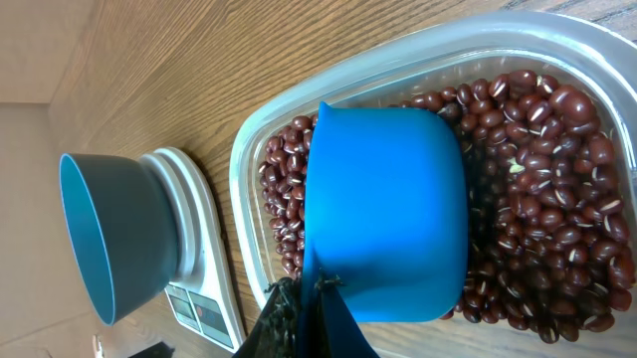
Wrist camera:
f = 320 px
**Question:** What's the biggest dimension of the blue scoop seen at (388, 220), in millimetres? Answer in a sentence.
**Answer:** The length of the blue scoop seen at (388, 220) is about 69 mm.

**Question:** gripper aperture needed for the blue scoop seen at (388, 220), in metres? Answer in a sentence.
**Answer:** A gripper closing on the blue scoop seen at (388, 220) needs an opening of about 0.048 m.

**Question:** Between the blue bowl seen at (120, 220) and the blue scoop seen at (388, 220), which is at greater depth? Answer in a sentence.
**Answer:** Between the blue scoop seen at (388, 220) and the blue bowl seen at (120, 220), the one that lies farther from the camera is the blue bowl.

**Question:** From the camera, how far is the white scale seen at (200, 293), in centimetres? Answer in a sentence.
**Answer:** In this image, the depth of the white scale seen at (200, 293) is roughly 34.3 cm.

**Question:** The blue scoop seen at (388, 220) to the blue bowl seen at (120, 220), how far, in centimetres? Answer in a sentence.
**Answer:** The blue bowl seen at (120, 220) lies at a distance from the blue scoop seen at (388, 220) of about 24.3 cm.

